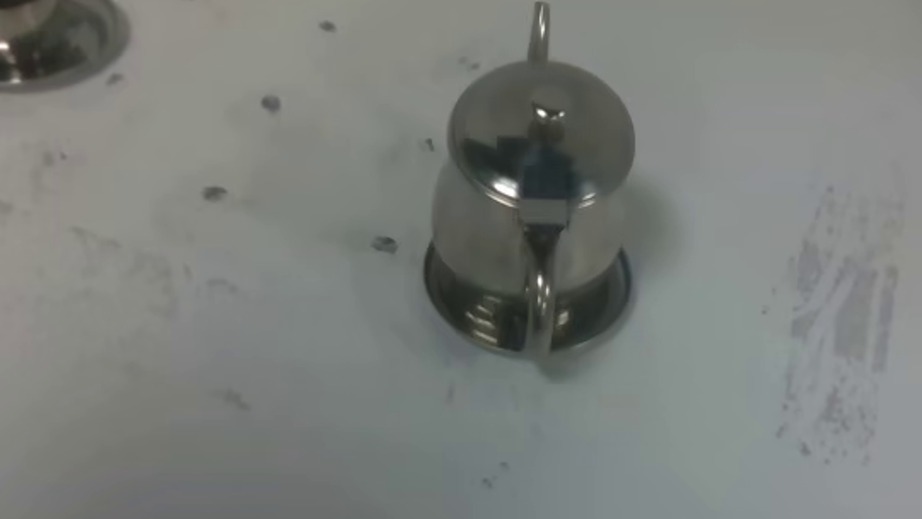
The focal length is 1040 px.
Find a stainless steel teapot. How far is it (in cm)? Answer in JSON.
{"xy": [540, 134], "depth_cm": 39.2}
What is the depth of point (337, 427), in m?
0.421
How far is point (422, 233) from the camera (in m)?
0.488
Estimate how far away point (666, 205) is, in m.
0.505
